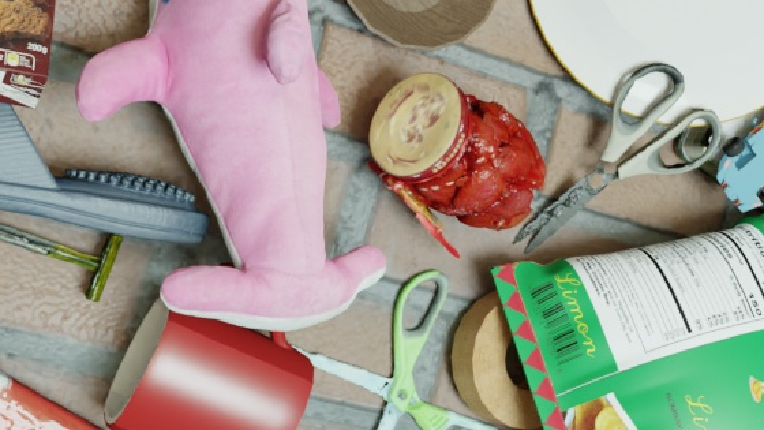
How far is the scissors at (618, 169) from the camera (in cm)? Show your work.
Opposite edges: (514, 240), (724, 135)
Real size across the line of sight ≈ 16.3 cm
Apparent size = √((724 − 514)² + (240 − 135)²) = 235 px
Focal length ≈ 1250 px
Distance from the camera = focal length × real size / apparent size = 1250 × 16.3 / 235 = 86.7 cm
